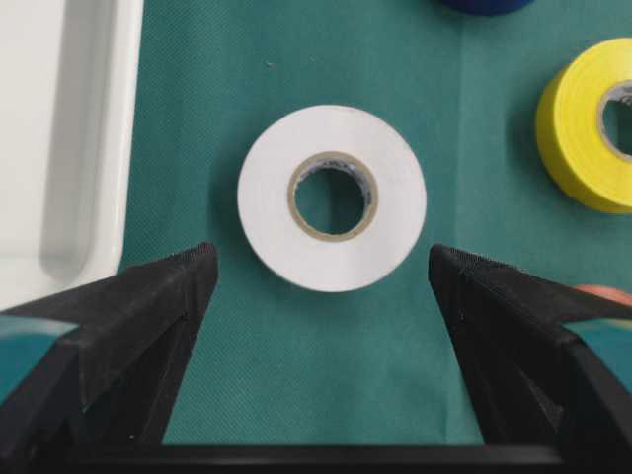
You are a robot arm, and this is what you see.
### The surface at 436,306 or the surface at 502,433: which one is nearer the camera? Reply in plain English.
Closer: the surface at 502,433

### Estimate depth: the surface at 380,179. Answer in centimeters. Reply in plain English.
25.6 centimeters or so.

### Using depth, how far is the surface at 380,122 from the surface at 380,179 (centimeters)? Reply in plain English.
Close to 2.3 centimeters.

